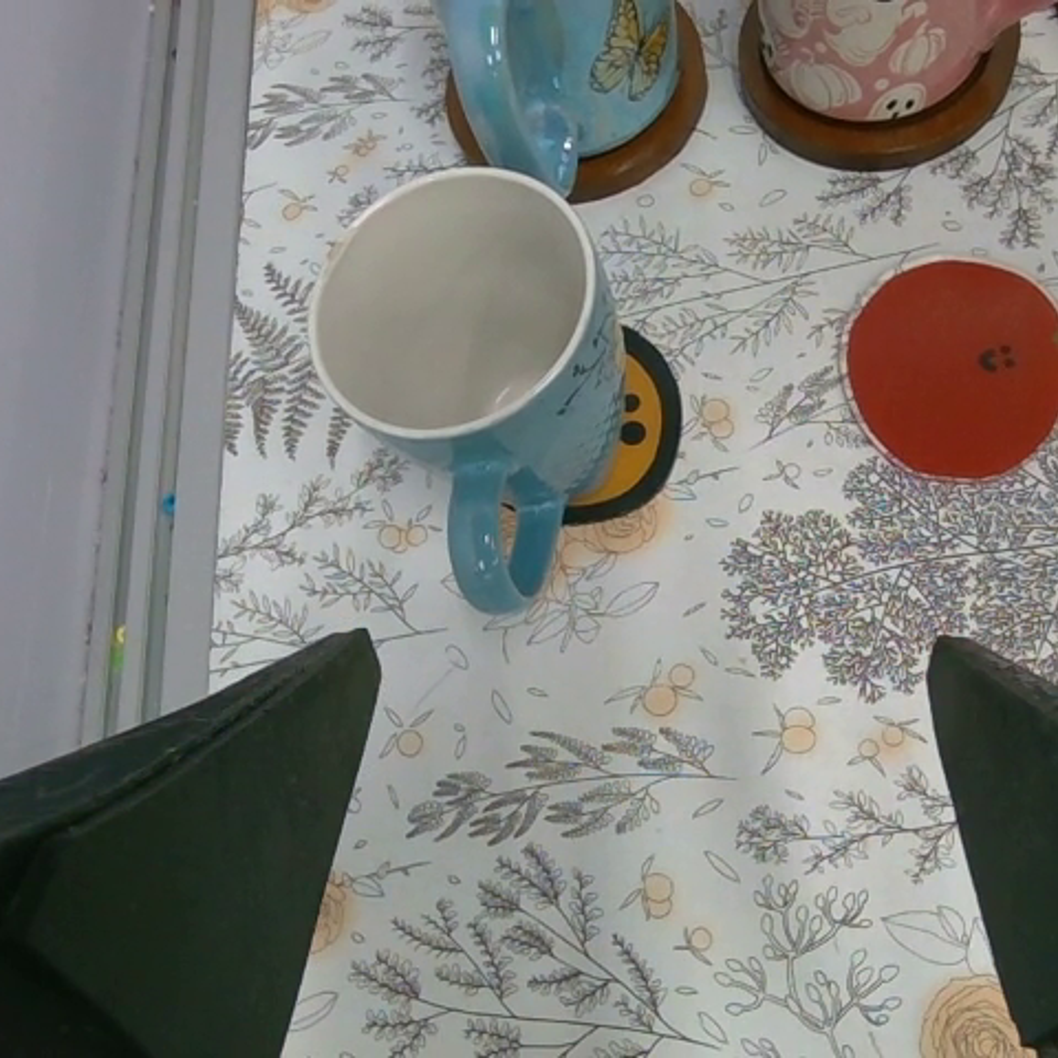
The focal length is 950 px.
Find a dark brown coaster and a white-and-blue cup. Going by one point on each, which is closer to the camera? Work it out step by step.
Dark brown coaster: at (613, 170), depth ≈ 37.6 cm
White-and-blue cup: at (466, 340), depth ≈ 31.6 cm
Depths: 31.6 < 37.6
Answer: white-and-blue cup
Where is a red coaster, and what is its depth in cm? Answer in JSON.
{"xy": [957, 364], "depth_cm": 33.9}
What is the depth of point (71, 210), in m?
0.438
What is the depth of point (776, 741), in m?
0.312
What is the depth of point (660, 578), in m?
0.334
